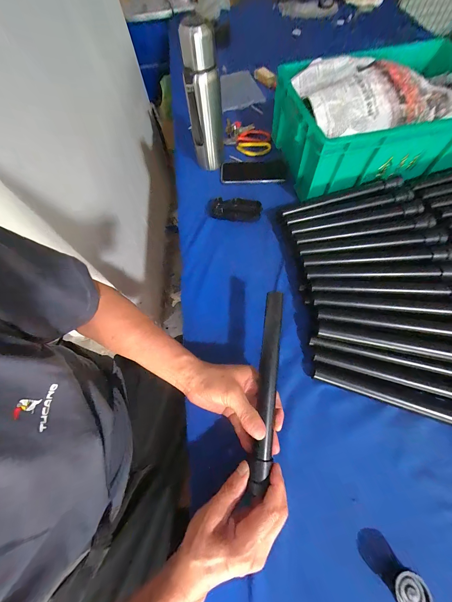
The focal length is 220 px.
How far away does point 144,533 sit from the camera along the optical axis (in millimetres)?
370

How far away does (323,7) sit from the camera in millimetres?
1017

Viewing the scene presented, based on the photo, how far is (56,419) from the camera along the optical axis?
21.9 centimetres

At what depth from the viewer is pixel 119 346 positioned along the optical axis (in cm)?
33.3

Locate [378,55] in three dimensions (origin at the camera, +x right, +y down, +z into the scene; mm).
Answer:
(349, -563, 511)

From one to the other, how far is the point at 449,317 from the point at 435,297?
0.036m

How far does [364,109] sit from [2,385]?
0.664 m

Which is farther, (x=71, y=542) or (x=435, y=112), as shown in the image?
(x=435, y=112)

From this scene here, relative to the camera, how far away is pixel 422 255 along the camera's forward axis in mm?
387

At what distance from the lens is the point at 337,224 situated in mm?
435

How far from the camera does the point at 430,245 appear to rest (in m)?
0.390

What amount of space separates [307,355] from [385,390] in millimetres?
116

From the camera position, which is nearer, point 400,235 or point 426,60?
point 400,235

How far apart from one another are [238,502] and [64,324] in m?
0.289

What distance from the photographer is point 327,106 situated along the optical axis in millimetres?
423

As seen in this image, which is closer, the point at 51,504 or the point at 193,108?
the point at 51,504

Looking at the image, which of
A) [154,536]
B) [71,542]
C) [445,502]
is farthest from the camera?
[154,536]

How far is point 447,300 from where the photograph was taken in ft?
1.150

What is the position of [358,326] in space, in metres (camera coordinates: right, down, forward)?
(0.211, 0.041, 0.354)

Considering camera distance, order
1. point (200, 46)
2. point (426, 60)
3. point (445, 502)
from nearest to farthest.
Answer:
point (445, 502) → point (200, 46) → point (426, 60)

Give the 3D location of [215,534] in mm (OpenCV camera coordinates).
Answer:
(-11, 246, 235)

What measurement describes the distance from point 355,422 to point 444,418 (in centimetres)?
11.3

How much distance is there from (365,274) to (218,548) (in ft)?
1.378
